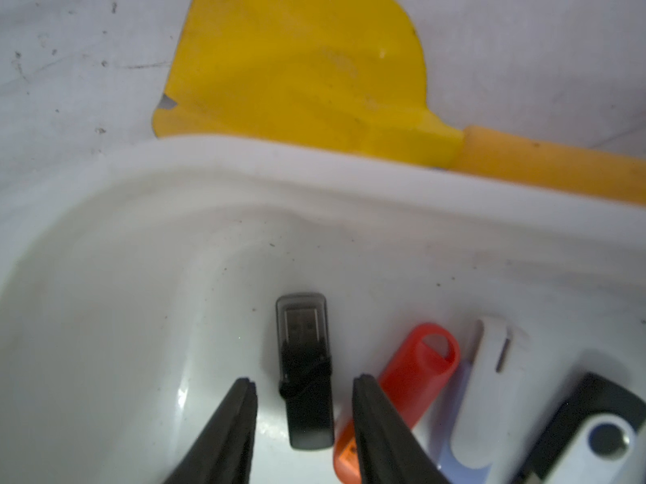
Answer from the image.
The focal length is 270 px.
(1) Is the spot at (76, 89) at less than 7 cm from the camera?
Solution: no
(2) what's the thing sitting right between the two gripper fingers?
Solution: it's a small black usb stick with a see-through cap.
(3) What is the direct line distance between the spot at (407, 278) and the red plastic drive at (418, 364), in centimeters?
Solution: 2.8
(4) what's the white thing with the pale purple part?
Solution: looks like a usb stick
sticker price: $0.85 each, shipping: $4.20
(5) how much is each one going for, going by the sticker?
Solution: each one is $0.85.
(6) Distance of the black usb flash drive at (305, 356) from the lens, in centimeters?
Solution: 10.0
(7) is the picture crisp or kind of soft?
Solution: kind of soft and a bit blurry
(8) For this image, determine the depth of the red plastic drive at (418, 364). Give it in centimeters.
Solution: 9.8
